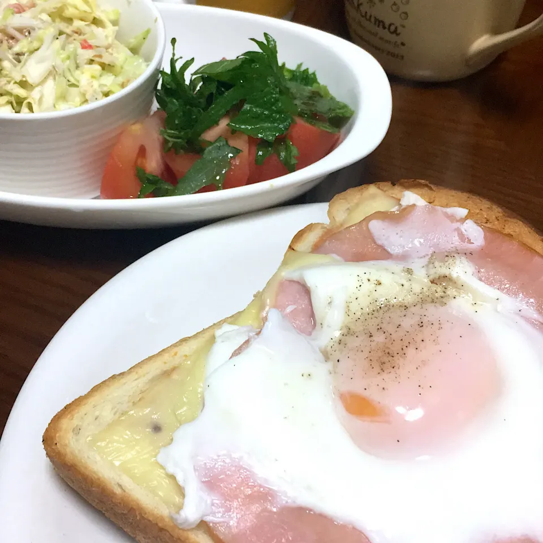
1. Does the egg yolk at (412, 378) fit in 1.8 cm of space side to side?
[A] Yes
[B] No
B
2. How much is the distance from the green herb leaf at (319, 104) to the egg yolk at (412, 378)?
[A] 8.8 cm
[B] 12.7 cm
B
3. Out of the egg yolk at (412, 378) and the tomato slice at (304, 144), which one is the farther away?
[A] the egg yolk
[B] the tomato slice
B
